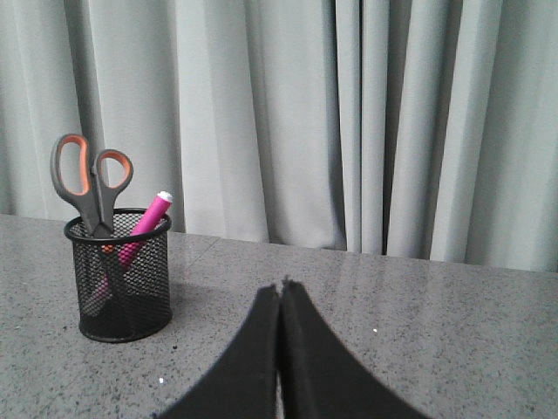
Depth of point (387, 244) from the viewer in cm? A rough figure will do. 61
Point (211, 262): less than 36 cm from camera? Return a boolean. False
closest to cam between point (1, 296) and point (307, 199)? point (1, 296)
From the camera's point of view, is point (178, 353) more than 20 cm away? Return a boolean. True
I want to know how far point (324, 131) is from the camera. [cm] A rough figure will do. 59
What's the depth of point (462, 319) in this frame in cm? A rough figure will do. 43
